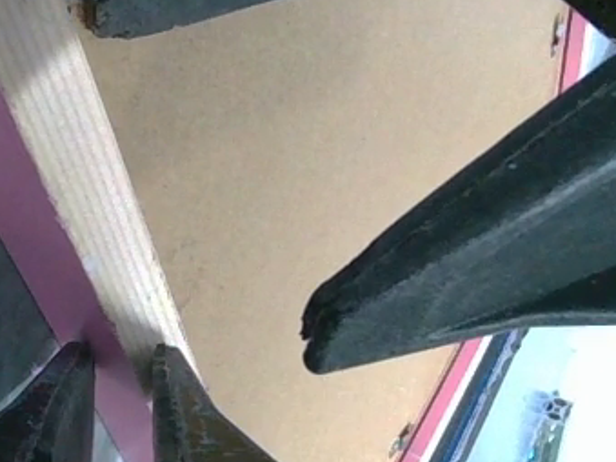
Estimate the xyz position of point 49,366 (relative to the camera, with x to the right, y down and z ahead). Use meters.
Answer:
(-0.041, 0.022, 0.121)

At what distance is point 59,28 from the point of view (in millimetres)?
99

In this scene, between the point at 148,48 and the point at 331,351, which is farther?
the point at 148,48

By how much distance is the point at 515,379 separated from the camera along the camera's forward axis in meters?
0.704

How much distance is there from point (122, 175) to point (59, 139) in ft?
0.052

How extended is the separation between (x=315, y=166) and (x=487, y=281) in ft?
0.441

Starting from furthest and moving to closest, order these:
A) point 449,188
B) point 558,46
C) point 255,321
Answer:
1. point 558,46
2. point 255,321
3. point 449,188

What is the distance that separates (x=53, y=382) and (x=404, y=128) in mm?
181

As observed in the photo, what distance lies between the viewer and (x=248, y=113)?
0.179 m

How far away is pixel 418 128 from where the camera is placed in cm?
28.3

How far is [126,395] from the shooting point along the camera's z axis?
148mm

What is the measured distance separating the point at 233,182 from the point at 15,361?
66 mm

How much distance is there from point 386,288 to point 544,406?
0.964 metres

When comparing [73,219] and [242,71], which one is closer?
[73,219]

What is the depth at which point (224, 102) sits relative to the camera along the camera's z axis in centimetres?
17.0

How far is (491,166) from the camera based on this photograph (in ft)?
0.261

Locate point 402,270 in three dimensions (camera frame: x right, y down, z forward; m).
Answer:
(0.009, 0.004, 0.078)

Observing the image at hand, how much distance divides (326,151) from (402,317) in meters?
0.141

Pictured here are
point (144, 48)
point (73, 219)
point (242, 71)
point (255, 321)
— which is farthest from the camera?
point (255, 321)

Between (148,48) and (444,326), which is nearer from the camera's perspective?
(444,326)

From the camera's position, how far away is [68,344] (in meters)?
0.134

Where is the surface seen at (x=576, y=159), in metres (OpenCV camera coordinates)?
(0.024, -0.006, 0.078)

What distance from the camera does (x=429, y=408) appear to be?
0.395m
